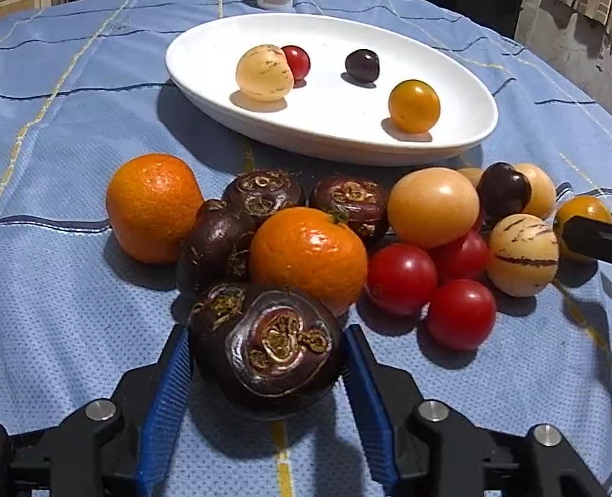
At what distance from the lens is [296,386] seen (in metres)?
0.103

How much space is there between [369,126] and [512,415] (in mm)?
203

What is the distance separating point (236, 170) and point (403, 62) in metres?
0.234

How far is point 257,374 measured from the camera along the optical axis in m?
0.102

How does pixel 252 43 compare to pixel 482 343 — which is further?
pixel 252 43

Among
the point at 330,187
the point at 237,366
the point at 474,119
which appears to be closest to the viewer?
the point at 237,366

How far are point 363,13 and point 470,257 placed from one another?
1.781 ft

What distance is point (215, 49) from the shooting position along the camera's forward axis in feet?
1.002

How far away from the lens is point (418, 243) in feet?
0.535

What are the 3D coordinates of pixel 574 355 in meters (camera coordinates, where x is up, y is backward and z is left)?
(-0.053, -0.158, -0.134)

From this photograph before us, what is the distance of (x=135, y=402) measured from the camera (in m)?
0.077

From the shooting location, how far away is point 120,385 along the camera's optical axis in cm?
8.2

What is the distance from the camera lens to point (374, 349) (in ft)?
0.507

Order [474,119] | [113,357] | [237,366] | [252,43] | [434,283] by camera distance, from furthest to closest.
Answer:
[252,43] > [474,119] > [434,283] > [113,357] > [237,366]

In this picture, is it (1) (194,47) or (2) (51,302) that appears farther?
(1) (194,47)

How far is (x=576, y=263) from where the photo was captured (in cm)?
19.4

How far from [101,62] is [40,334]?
0.297 m

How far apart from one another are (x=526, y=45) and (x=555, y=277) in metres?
1.854

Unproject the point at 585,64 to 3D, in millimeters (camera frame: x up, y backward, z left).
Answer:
(743, -1219, -1194)

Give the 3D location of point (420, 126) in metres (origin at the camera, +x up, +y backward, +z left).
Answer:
(0.082, -0.254, -0.079)

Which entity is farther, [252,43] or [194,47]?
[252,43]

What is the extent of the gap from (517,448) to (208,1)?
649 millimetres

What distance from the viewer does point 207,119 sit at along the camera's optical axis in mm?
255
